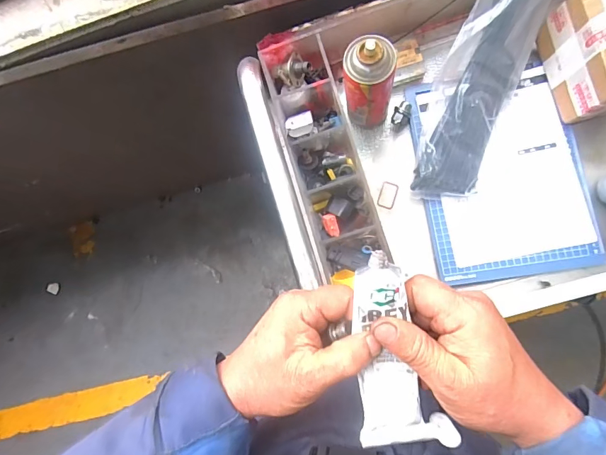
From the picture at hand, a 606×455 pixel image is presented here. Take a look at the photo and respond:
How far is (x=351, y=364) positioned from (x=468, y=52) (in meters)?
0.489

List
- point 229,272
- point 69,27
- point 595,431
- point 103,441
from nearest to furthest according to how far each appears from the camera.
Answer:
point 595,431, point 103,441, point 69,27, point 229,272

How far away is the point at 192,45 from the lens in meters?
1.282

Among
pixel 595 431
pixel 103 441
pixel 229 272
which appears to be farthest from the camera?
pixel 229 272

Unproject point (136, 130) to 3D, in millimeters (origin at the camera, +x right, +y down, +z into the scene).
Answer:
(-566, -331, 1367)

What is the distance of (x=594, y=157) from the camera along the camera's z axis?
1.910ft

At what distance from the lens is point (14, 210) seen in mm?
1362

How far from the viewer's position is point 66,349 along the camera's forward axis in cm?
148.0

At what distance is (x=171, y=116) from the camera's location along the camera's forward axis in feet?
4.508

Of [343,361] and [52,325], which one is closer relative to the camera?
[343,361]

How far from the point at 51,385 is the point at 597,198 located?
1.693 metres

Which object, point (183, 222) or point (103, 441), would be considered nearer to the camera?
point (103, 441)

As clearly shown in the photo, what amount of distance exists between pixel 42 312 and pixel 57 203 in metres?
0.407

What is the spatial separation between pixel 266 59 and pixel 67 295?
4.247ft

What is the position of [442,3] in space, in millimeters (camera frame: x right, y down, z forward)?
(195, -313, 558)

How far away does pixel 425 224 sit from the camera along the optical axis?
0.622m

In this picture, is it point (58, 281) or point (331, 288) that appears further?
point (58, 281)

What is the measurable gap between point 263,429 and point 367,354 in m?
0.155

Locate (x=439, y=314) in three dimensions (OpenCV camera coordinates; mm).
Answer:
(90, 57, 265)

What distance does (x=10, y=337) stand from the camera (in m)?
1.450

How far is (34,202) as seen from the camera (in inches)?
53.09

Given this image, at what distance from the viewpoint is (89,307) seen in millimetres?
1461

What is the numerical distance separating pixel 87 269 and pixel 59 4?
1128mm
